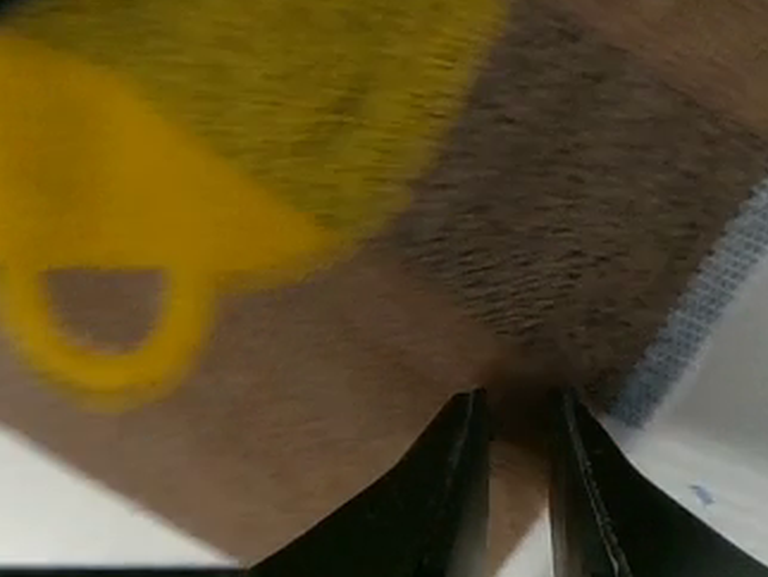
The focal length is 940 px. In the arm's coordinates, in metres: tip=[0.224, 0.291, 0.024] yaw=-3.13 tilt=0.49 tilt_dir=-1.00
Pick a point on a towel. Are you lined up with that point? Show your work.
Towel: at (392, 134)
Spot straight below the gripper: (536, 377)
Offset right in the picture ≈ -0.022 m
Offset up in the picture ≈ 0.041 m
Picture right, in the arm's axes = (cos(yaw), sin(yaw)) = (cos(-3.13), sin(-3.13)) = (-1.000, -0.012)
Picture up, in the arm's axes = (-sin(yaw), cos(yaw)) = (0.012, -1.000)
Move = offset right × picture right + offset up × picture up = -0.022 × (-1.000, -0.012) + 0.041 × (0.012, -1.000) = (0.022, -0.041) m
Target = tip + move = (0.224, 0.291) + (0.022, -0.041) = (0.246, 0.250) m
Length of the move = √(0.022² + (-0.041)²) = 0.047 m
Lined up (within 0.02 m)? 0.047 ≥ 0.02, so no
